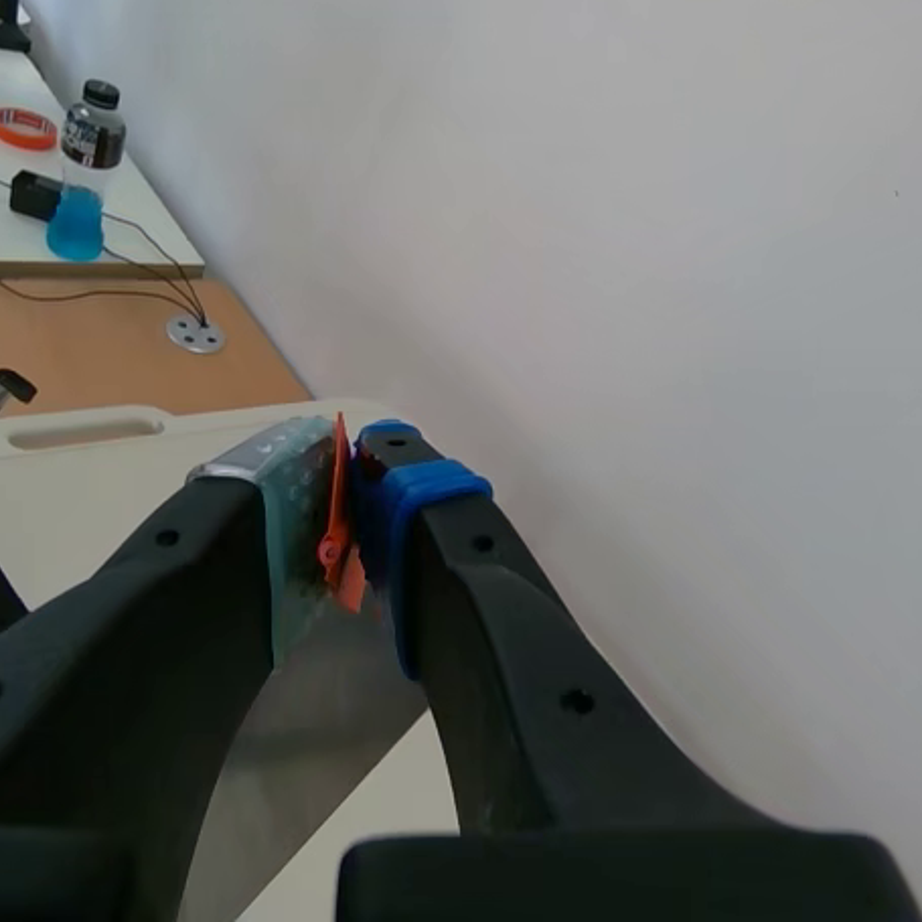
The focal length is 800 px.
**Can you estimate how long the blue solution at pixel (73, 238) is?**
Estimated 93 mm.

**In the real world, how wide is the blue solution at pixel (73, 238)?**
63 mm wide.

